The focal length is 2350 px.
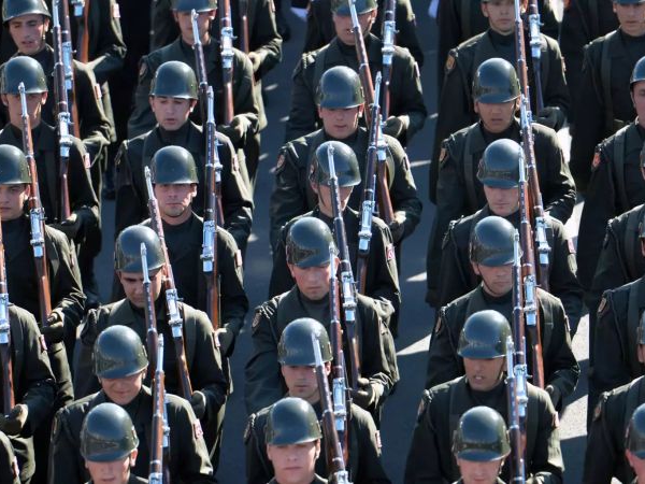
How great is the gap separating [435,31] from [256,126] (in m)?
3.72

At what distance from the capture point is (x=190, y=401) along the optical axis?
46.7ft

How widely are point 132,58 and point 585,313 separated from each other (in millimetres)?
5847

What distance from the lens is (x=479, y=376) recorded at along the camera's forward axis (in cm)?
1363

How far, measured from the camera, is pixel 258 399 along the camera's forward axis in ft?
47.0

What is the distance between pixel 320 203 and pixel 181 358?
5.77 ft

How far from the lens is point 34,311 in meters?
15.7

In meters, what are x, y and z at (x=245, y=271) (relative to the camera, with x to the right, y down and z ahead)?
(-0.58, 0.22, 17.88)

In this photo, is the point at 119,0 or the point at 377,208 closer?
the point at 377,208

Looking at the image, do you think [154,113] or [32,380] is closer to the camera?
[32,380]

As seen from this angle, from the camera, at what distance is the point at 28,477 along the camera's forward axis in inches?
574

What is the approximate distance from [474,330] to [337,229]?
165cm

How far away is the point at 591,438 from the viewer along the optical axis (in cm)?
1357

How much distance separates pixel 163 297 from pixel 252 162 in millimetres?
3706

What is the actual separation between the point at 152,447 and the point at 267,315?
1.76 meters

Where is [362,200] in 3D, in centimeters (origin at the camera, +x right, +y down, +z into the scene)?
(27, -28, 1576)

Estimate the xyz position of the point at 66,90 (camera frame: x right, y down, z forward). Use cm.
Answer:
(-189, -112, 1739)

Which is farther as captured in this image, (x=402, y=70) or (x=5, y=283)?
(x=402, y=70)

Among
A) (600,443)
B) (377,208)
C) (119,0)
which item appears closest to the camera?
(600,443)

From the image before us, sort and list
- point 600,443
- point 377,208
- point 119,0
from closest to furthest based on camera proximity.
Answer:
point 600,443
point 377,208
point 119,0

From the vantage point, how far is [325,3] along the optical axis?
1880cm

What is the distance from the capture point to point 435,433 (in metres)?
13.7

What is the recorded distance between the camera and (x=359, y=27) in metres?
17.4
